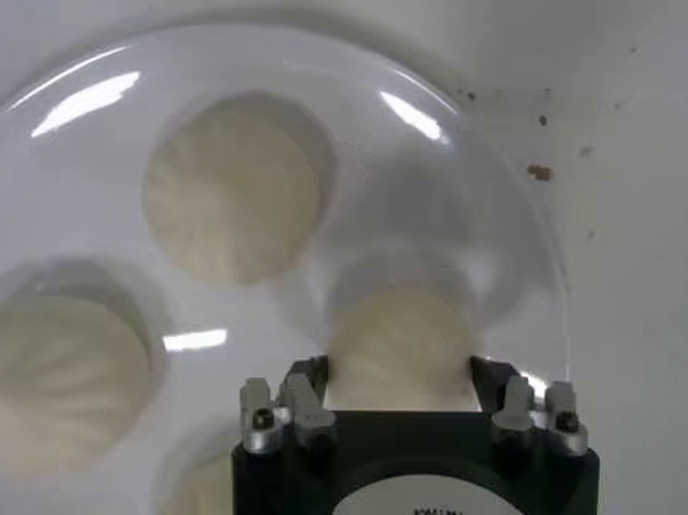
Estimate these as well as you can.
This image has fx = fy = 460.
Query: In this picture, how far from the camera is point column 149, row 405 in centimeters? Round it. Digits only.
Result: 24
Query: What depth would a depth sensor at the camera report for point column 359, row 469 in centimeters? Round it. Digits only.
Result: 14
Query: Could you estimate how far point column 109, row 375 is from the camera in centimeters? Round it. Digits only.
Result: 21
Query: Who's farther from the camera here, point column 248, row 132 or point column 587, row 142?
Result: point column 587, row 142
Query: Tell me the distance from the viewpoint to point column 317, row 87. Report lengths in centimeters. Round it. Digits only.
Result: 22
